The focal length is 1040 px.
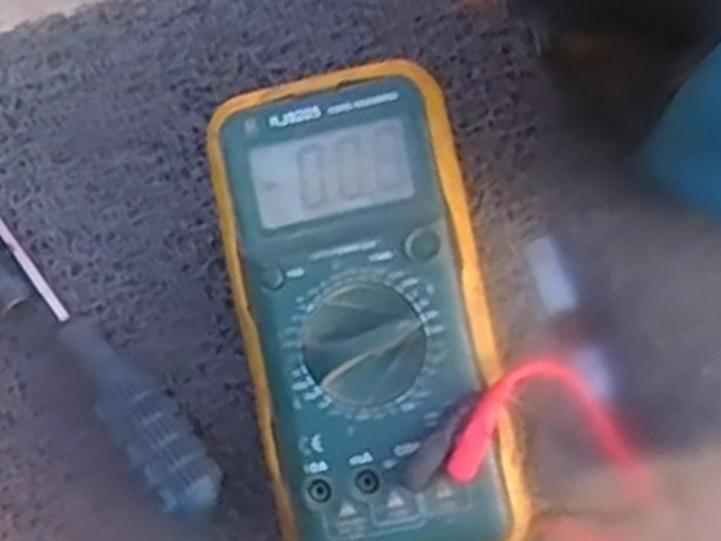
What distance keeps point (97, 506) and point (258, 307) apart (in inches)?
4.40

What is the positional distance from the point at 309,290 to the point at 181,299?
0.251 ft

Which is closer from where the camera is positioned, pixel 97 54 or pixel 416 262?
pixel 416 262

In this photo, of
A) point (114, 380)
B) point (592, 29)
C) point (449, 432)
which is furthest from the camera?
point (114, 380)

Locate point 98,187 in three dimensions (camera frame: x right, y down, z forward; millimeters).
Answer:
(-117, -37, 466)

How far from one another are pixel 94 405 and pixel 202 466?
0.164 feet

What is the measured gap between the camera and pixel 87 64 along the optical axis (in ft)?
1.629

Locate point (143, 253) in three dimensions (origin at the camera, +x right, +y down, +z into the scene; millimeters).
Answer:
(-94, -7, 450)

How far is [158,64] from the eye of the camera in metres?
0.486

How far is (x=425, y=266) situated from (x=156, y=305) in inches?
4.93

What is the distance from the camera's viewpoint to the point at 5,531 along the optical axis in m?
0.426

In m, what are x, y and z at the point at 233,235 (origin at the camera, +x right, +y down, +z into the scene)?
(-0.048, -0.013, 0.397)

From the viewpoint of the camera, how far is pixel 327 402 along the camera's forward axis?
0.386 metres

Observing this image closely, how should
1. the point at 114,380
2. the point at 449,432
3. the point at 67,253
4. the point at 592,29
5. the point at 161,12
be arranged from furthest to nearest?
the point at 161,12, the point at 67,253, the point at 114,380, the point at 449,432, the point at 592,29

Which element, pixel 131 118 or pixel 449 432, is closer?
pixel 449 432

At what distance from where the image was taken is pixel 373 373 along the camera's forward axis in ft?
1.267

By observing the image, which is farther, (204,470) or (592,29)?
(204,470)

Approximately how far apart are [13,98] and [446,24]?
20.6 centimetres

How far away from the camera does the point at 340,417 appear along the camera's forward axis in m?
0.385

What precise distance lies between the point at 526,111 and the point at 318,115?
10.3 cm

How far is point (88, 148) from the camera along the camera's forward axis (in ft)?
1.561

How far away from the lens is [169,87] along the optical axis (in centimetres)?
48.0

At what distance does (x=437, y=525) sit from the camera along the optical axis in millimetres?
379
